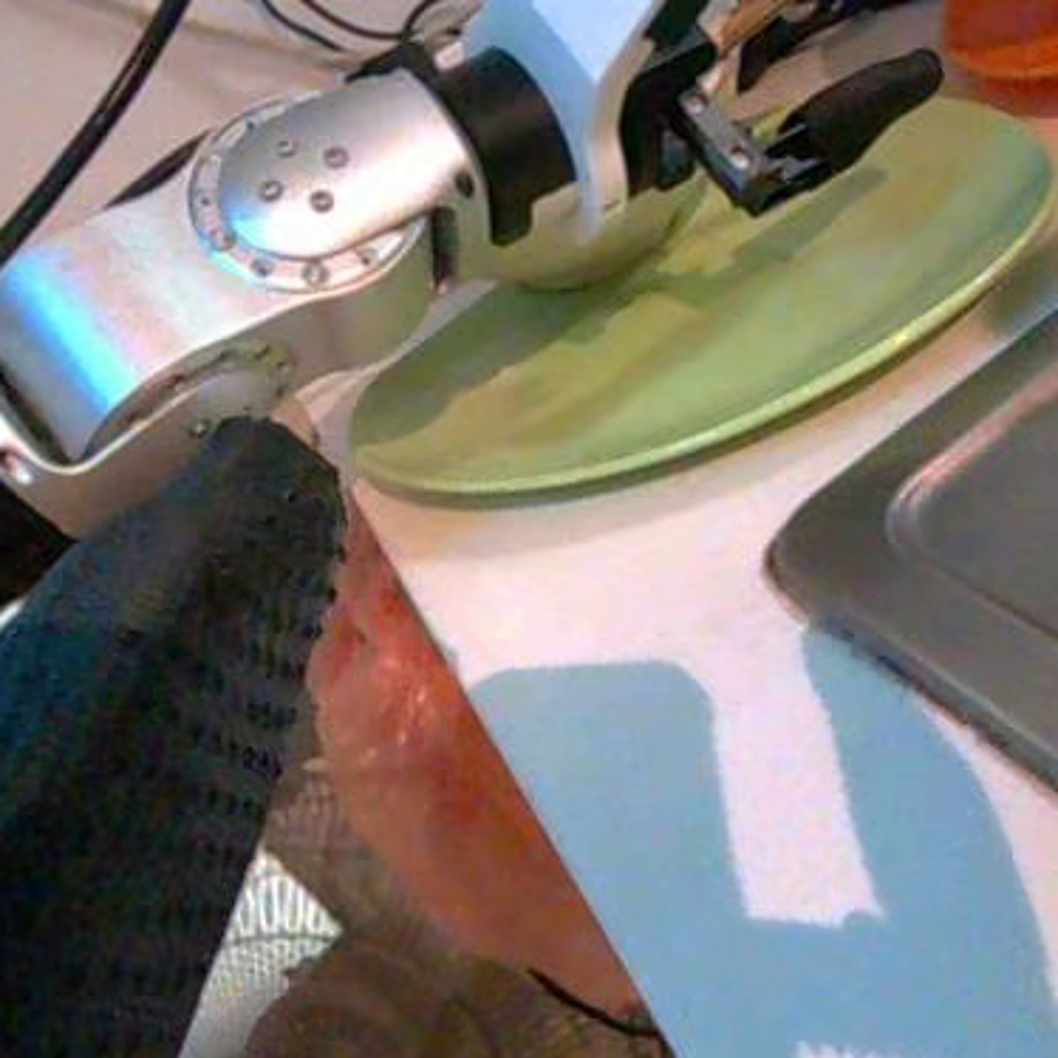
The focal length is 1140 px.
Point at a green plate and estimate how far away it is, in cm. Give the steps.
Location: (609, 380)
Edge pixels: (365, 477), (1052, 170)
Apparent span = √((1052 - 365)² + (477 - 170)²) = 752 px
True span ≈ 21.7 cm
Distance = focal length × true span / apparent span = 1140 × 21.7 / 752 = 32.9 cm
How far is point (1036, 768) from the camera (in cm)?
16.8
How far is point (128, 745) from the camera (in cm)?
6.5
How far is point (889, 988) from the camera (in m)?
0.156
